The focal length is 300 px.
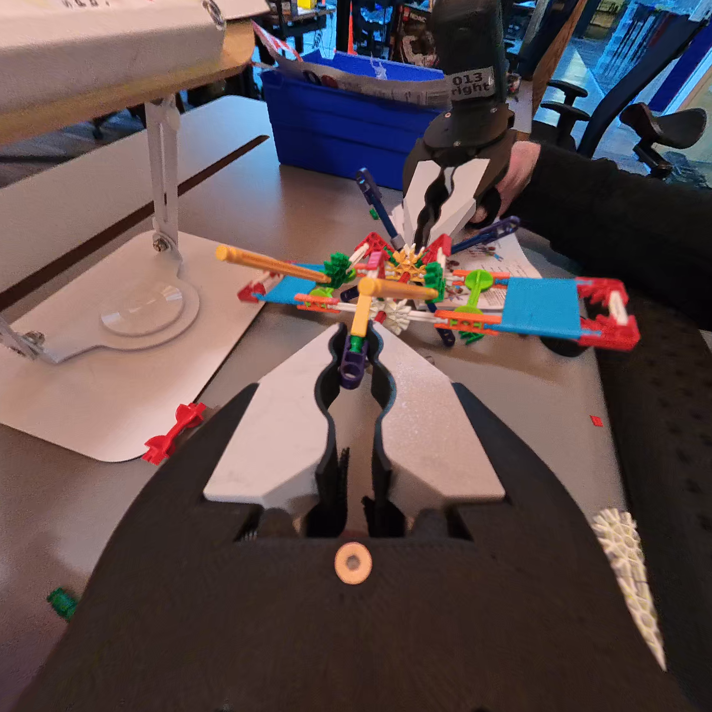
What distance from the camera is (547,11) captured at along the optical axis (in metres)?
1.993

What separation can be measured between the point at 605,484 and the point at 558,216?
0.906ft

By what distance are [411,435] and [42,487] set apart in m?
0.231

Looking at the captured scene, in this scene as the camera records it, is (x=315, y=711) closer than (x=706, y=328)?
Yes

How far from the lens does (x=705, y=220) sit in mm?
270

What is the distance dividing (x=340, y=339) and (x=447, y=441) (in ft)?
0.210

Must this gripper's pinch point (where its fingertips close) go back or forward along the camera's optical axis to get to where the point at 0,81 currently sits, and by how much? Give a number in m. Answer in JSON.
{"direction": "back", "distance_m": 0.046}

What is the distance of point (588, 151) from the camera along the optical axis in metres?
1.582

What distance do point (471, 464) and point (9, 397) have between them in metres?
0.296

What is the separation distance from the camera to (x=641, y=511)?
19.2cm

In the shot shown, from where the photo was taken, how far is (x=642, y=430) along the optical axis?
21.9 cm

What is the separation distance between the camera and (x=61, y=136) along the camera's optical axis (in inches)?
87.70

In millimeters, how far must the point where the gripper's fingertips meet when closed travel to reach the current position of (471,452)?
93

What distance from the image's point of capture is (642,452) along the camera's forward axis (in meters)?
0.210

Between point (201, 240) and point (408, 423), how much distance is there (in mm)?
336

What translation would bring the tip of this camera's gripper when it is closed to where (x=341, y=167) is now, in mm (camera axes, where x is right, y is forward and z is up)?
(-22, 286, 261)

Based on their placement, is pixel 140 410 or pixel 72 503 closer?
pixel 72 503

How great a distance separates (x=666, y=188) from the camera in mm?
285

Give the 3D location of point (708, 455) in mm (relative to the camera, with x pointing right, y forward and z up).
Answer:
(244, 207, -69)

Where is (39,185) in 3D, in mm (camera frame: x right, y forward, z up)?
(-386, 363, 207)

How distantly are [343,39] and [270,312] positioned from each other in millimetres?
1473

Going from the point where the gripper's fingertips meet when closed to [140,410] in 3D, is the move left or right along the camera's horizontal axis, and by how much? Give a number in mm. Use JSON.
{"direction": "left", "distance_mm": 150}

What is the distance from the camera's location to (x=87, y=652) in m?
0.043

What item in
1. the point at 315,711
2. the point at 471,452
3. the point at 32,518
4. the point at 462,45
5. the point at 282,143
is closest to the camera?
the point at 315,711

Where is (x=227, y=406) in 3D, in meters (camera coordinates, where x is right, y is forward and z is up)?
(-0.037, 0.086, -0.015)

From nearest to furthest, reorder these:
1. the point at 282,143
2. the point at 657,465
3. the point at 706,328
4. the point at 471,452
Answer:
the point at 471,452, the point at 657,465, the point at 706,328, the point at 282,143

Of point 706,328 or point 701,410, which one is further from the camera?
point 706,328
